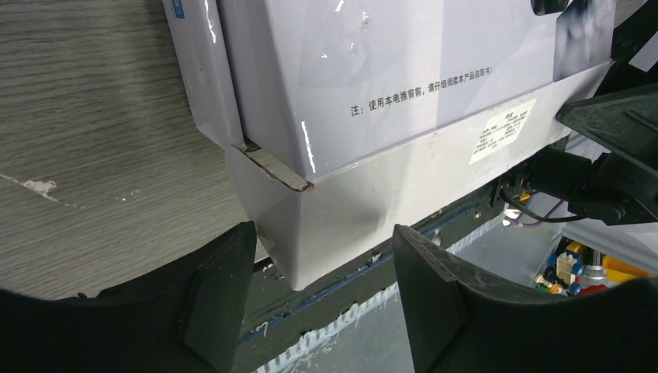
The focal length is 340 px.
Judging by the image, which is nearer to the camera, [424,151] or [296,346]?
[424,151]

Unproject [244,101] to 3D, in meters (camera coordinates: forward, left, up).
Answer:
(0.122, 0.031, 0.031)

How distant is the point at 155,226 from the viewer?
0.632ft

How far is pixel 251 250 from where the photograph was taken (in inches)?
5.49

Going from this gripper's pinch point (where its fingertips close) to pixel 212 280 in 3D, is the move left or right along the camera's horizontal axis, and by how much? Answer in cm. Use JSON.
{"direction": "left", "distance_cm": 3.0}

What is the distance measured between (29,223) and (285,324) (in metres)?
0.200

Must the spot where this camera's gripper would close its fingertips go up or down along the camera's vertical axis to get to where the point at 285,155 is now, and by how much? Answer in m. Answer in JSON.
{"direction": "up", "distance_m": 0.029}

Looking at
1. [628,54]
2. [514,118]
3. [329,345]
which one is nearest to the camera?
[514,118]

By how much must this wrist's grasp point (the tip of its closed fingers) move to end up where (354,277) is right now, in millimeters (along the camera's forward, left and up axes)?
(180, -28, -70)

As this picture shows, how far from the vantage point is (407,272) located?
4.66 inches

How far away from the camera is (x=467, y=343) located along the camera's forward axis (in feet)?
0.225

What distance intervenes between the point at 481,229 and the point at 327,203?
1.371ft

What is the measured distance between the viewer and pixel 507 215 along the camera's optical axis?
51.3cm

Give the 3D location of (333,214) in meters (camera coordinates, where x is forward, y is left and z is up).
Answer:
(0.126, -0.002, -0.010)

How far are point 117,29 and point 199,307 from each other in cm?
13.4

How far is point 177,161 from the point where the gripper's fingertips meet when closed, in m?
0.095

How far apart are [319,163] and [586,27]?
205 mm

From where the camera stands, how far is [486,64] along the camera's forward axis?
153 mm

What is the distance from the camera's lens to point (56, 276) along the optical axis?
17.1cm

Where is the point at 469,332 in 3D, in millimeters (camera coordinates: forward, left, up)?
(68, -29, -29)

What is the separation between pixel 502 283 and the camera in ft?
0.256

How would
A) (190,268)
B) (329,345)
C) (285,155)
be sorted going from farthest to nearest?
(329,345)
(285,155)
(190,268)

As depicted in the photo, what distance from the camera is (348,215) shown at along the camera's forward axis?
0.132 meters

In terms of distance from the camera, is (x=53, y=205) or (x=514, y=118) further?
(x=514, y=118)

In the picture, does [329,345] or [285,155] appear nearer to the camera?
[285,155]

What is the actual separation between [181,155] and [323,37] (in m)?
0.120

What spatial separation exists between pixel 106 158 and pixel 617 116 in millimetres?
304
